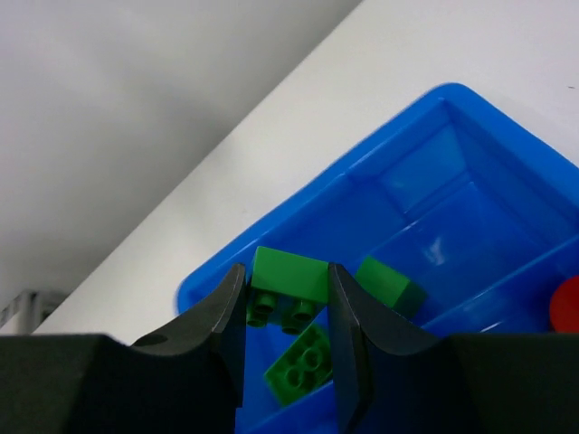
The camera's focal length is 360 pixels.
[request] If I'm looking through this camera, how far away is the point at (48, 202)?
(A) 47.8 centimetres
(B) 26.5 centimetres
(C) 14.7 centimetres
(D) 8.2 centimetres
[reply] A
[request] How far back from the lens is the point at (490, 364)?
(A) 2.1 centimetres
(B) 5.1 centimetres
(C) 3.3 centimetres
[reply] C
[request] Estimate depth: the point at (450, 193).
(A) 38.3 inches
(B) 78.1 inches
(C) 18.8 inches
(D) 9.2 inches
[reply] D
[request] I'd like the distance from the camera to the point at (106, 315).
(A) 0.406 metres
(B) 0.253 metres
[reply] A
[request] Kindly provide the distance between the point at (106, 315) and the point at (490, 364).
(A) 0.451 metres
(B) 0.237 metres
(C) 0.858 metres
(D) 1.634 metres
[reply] A
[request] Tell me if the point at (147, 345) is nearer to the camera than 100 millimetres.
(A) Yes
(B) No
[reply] A
